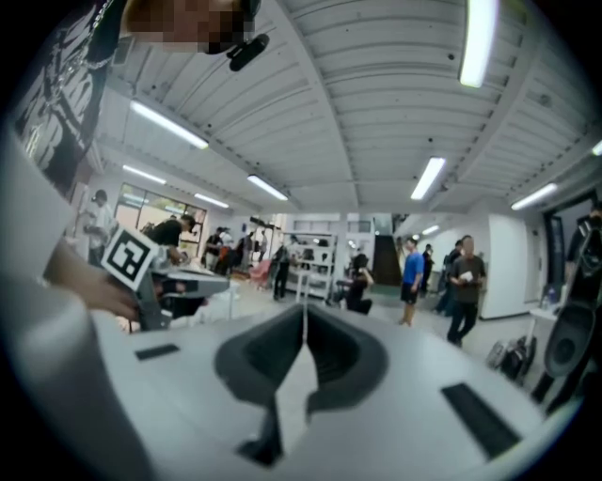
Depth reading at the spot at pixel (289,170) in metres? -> The spot at pixel (289,170) sits 2.78 metres from the camera.
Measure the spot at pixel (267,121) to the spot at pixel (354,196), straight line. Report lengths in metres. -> The spot at pixel (267,121) and the spot at pixel (354,196) sit about 2.41 metres from each other.
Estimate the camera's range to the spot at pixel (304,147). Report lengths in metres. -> The z-distance from the camera to the spot at pixel (304,147) is 2.04 metres.
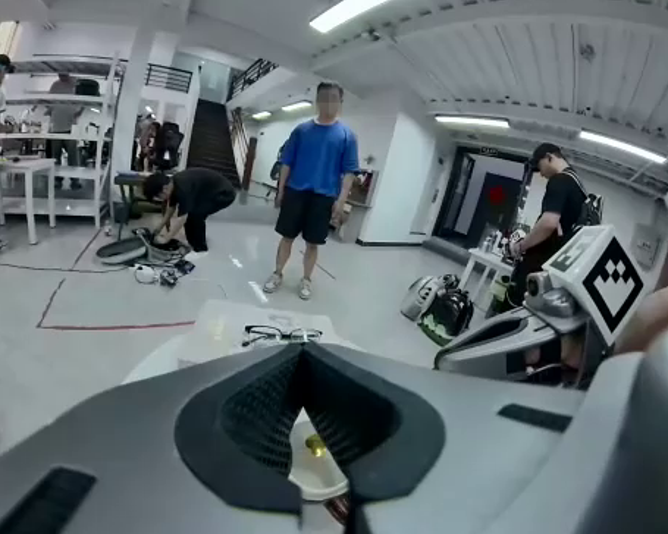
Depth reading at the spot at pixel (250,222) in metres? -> The spot at pixel (250,222) sits 3.36 metres from the camera.
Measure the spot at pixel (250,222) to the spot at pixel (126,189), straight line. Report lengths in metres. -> The spot at pixel (250,222) and the spot at pixel (126,189) sit about 1.89 metres from each other.
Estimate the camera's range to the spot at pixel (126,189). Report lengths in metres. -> The z-distance from the camera to the spot at pixel (126,189) is 1.78 metres.
